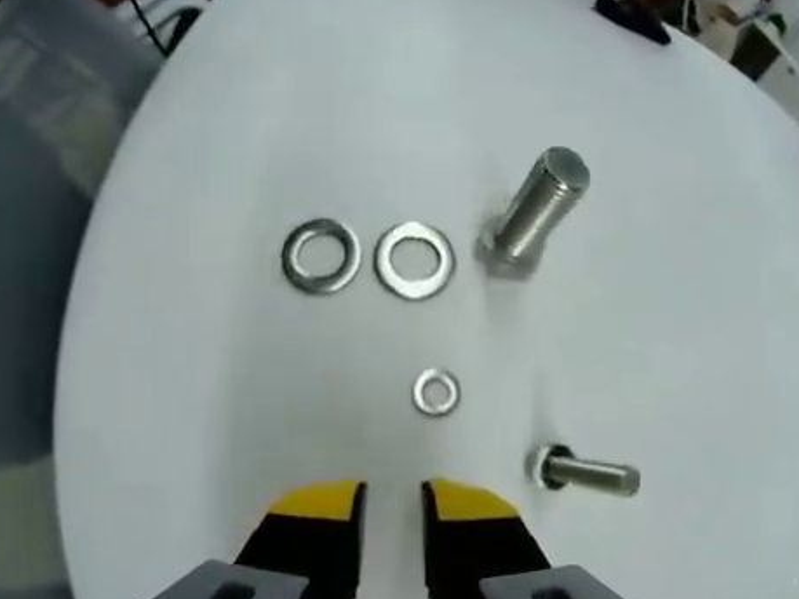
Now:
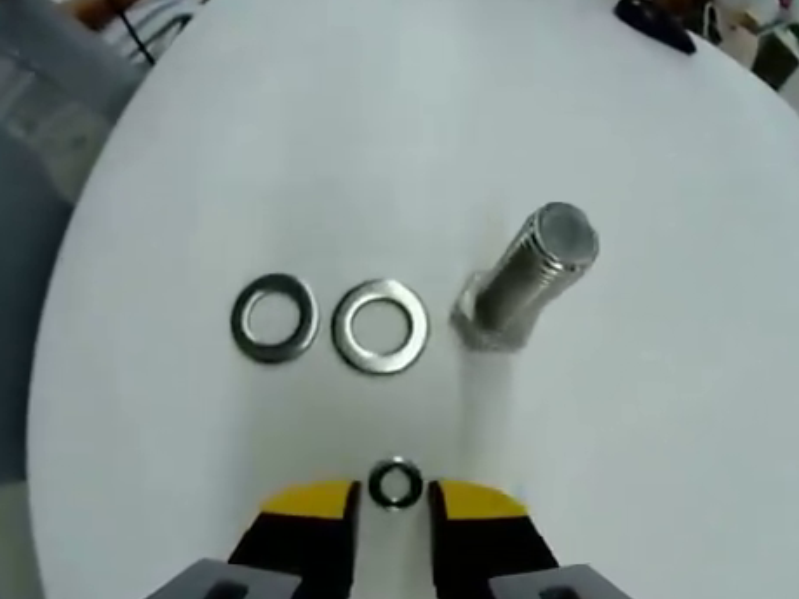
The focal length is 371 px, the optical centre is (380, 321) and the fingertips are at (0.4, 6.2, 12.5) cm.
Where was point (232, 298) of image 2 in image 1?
[280, 240]
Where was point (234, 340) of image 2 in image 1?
[284, 275]
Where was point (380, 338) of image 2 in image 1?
[414, 268]
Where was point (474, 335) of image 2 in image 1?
[493, 263]
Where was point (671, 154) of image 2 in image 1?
[648, 129]
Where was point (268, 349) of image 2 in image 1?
[317, 281]
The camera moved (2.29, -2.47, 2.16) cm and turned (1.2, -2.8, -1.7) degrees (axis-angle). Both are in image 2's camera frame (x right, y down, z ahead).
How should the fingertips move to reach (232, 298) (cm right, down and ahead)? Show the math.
Match in image 1: (280, 240)
Lens distortion: small
Corrected for the turn = (280, 240) rotated by (-1.2, 2.8, 1.7) degrees = (302, 246)
Parallax in x = 302 - 232 = 70 px
Pixels from centre = 302 - 380 = -78 px
Depth = (focal length * move right - pixels from centre * move ahead) / parallax = (371 * 2.29 - (-78) * 2.16) / 70 = (849.59 - (-168.48)) / 70 = 1018.07 / 70 = 14.5 cm
Right of the camera: about -6.2 cm
Down from the camera: about -0.9 cm
From the fingertips = (right, down, depth) - fingertips = (-6.2, -0.9, 14.5) - (0.4, 6.2, 12.5) = (-6.6, -7.1, 2.0) cm
Is that point where the fingertips would close? no
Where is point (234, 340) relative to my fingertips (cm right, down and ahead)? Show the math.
Match in image 1: (284, 275)
Lens distortion: too large to triangulate
Depth: about 13.7 cm
Right of the camera: about -5.7 cm
Down from the camera: about 0.8 cm
From the fingertips = (right, down, depth) - fingertips = (-5.7, 0.8, 13.7) - (0.4, 6.2, 12.5) = (-6.1, -5.4, 1.2) cm
Is that point where the fingertips would close? no
